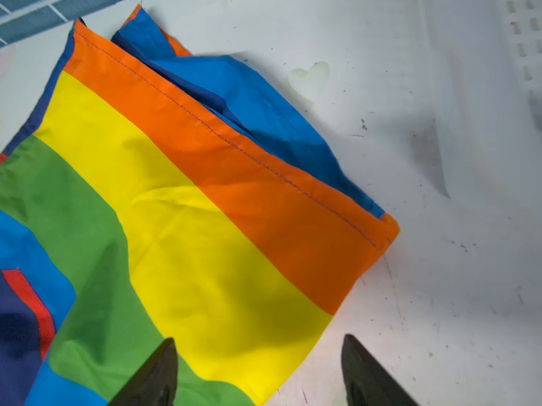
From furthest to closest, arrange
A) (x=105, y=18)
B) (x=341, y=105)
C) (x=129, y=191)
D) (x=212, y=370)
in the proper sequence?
(x=105, y=18) > (x=341, y=105) > (x=129, y=191) > (x=212, y=370)

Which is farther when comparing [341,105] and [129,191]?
[341,105]

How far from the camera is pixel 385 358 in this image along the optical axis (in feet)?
0.487

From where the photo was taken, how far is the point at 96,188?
0.600 ft

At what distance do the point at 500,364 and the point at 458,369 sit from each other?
0.021 meters

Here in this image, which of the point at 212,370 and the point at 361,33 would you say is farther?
the point at 361,33

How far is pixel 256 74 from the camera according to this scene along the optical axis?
7.67 inches

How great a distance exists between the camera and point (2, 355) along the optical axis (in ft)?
0.557

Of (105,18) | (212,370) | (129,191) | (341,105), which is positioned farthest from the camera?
(105,18)

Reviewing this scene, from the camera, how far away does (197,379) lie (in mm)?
144

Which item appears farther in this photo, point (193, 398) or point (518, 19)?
point (518, 19)

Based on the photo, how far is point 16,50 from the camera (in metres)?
0.313

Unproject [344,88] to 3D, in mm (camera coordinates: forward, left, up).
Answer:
(195, -57, 85)

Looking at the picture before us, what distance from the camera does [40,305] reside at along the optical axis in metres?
0.179

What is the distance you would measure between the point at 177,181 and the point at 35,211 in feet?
0.452

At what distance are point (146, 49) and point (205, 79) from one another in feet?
0.298

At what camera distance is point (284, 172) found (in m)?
0.161

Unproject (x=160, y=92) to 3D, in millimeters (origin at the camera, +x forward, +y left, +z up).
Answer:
(185, 88, 83)

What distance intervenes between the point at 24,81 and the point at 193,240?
35.5 cm

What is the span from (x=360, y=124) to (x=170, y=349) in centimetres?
18.0

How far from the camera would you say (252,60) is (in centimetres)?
21.8

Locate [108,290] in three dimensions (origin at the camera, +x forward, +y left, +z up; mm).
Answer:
(158, 116, -58)

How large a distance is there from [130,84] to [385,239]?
0.732 ft
